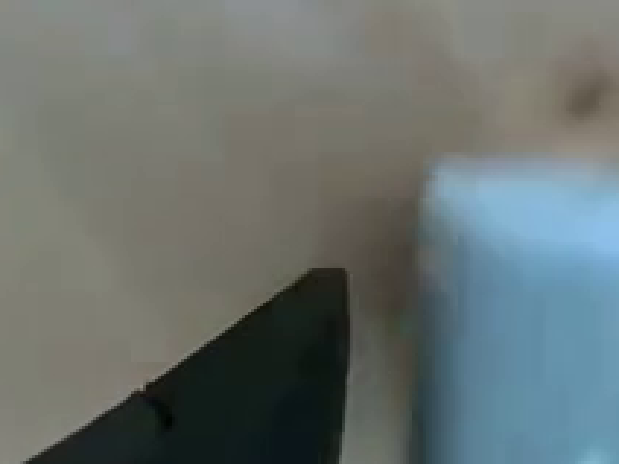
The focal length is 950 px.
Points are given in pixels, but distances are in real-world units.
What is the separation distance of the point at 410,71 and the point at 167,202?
31 mm

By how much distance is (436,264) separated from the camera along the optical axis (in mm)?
86

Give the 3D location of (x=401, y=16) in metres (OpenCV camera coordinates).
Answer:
(0.010, -0.024, 0.103)

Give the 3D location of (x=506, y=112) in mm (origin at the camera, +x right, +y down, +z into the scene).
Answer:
(22, -13, 104)

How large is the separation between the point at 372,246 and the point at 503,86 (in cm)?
2.4

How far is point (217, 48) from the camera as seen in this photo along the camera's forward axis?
0.106 meters

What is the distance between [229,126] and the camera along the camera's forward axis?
0.355ft

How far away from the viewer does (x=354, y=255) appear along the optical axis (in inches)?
4.34

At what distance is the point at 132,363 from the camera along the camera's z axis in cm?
11.7

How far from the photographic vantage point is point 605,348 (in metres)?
0.083

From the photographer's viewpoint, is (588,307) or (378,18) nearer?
(588,307)

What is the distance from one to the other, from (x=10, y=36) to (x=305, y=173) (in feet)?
0.116

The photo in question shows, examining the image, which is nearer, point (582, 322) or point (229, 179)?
point (582, 322)

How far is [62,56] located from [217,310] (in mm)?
33

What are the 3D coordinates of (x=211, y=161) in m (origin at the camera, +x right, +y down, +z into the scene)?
(-0.011, -0.008, 0.110)

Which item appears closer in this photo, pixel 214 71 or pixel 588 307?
pixel 588 307

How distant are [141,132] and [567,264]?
5.1cm

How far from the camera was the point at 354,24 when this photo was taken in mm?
104

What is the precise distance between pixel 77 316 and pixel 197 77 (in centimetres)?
3.1

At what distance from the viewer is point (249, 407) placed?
7.6cm

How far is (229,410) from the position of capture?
0.076 m
